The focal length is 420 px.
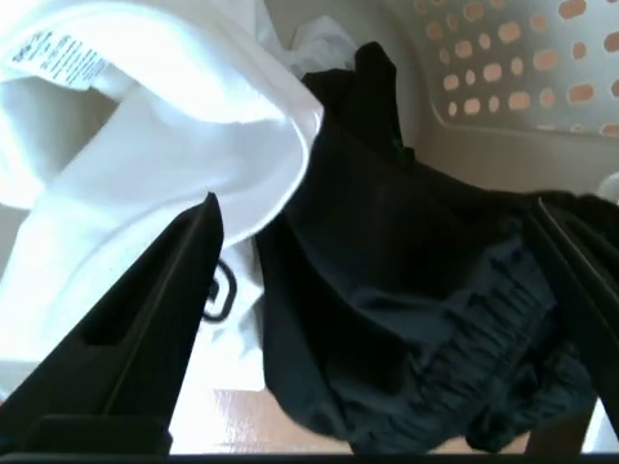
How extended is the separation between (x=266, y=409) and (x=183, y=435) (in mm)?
109

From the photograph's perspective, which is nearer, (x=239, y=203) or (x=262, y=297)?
(x=239, y=203)

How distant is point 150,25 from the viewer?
0.472ft

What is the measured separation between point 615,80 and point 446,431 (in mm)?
293

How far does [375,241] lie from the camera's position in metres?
0.204

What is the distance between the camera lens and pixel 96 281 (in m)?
0.178

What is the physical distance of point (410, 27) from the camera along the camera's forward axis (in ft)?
1.574

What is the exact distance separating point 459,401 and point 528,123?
303 millimetres

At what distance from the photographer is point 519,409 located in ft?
0.701

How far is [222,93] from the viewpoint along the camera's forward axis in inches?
6.60

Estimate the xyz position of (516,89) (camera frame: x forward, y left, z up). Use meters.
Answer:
(0.400, -0.206, 0.142)

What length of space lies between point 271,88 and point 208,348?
126 mm

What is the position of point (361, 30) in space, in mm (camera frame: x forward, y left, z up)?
(480, -61, 234)

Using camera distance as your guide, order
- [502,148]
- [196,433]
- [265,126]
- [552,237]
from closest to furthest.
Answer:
[552,237] → [265,126] → [502,148] → [196,433]

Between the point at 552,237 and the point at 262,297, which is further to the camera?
the point at 262,297

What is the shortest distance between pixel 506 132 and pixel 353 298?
311 millimetres

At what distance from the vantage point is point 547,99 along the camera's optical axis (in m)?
0.369

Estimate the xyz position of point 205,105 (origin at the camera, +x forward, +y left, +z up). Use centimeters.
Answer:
(17.3, 4.1, 5.1)

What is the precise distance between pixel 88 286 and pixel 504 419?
0.705 ft

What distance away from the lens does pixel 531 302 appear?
18.8 centimetres

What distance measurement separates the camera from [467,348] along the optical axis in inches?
7.71

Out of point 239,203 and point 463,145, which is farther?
point 463,145

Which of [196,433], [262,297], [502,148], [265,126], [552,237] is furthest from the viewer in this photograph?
[196,433]
